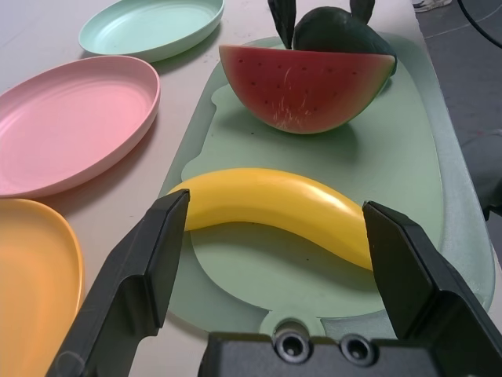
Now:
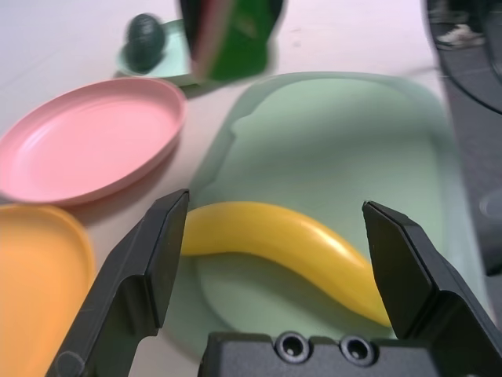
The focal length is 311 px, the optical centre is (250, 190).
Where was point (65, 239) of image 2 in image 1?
[47, 229]
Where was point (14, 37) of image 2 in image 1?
out of view
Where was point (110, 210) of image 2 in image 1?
[93, 195]
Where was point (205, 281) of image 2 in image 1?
[201, 255]
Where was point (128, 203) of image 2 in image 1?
[111, 186]
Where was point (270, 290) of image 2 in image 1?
[269, 255]
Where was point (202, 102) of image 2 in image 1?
[178, 76]
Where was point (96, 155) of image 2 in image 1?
[70, 141]
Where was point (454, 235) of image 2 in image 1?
[449, 181]
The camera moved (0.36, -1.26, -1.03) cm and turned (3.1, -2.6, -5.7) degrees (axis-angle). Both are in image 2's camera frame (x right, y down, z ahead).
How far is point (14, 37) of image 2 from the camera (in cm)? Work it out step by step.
Same point in image 1: out of view, so can't triangulate
Depth by eye ≈ 65.0 cm
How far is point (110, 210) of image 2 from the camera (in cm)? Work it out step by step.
Same point in image 1: (93, 195)
Lens distortion: small
Corrected for the turn = (93, 195) rotated by (-3.1, 2.6, 5.7) degrees = (110, 197)
Parallax in y = 197 − 210 = -13 px
Pixels from centre = 197 − 190 = 7 px
Depth = (focal length × move down − pixels from centre × move ahead) ÷ parallax = (311 × (-1.26) − 7 × (-1.03)) ÷ (-13) = (-391.86 − (-7.21)) ÷ (-13) = -384.65 ÷ (-13) = 29.6 cm
